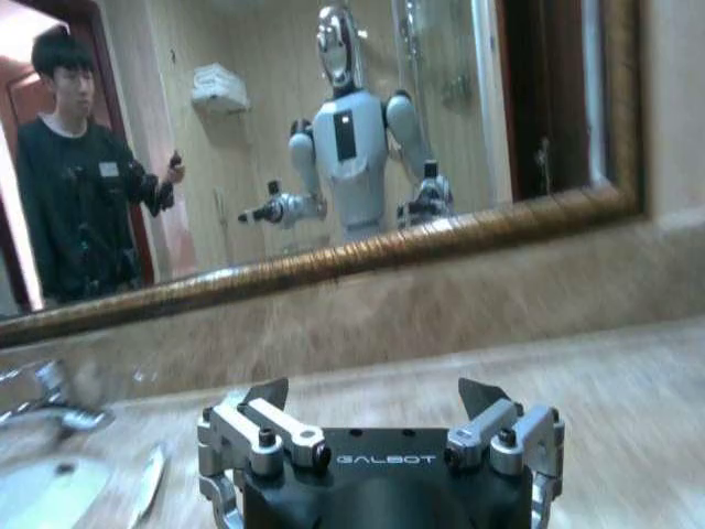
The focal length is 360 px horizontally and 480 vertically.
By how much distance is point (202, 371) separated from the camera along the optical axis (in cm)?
72.1

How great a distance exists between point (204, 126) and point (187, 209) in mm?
578

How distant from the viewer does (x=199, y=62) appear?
264.2 centimetres

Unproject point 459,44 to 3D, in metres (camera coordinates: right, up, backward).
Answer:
(0.732, 1.204, -2.520)

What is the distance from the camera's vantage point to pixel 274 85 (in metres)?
3.028

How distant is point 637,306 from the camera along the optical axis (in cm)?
48.8

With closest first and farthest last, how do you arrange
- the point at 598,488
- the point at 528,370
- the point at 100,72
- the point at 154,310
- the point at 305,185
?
1. the point at 598,488
2. the point at 528,370
3. the point at 154,310
4. the point at 305,185
5. the point at 100,72

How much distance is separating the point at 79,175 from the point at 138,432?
1.271 metres

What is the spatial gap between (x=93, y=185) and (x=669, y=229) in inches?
74.95

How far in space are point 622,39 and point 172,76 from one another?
2556 millimetres

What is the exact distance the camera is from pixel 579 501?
0.335m

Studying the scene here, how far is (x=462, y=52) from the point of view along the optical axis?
2.527m

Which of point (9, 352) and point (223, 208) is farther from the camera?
point (223, 208)

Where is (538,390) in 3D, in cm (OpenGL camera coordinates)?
(24.2, -11.8, -47.5)

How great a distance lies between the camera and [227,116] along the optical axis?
2918mm

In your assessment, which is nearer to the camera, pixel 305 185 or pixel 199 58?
pixel 305 185

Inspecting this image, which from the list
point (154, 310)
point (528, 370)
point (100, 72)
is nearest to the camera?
point (528, 370)

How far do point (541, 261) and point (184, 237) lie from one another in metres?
2.222

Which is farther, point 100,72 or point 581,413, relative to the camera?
point 100,72

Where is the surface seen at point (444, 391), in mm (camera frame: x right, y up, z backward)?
(132, -135, -538)

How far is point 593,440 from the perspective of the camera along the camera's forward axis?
391mm

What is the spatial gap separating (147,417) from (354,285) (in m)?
0.453

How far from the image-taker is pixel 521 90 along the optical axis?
5.165ft
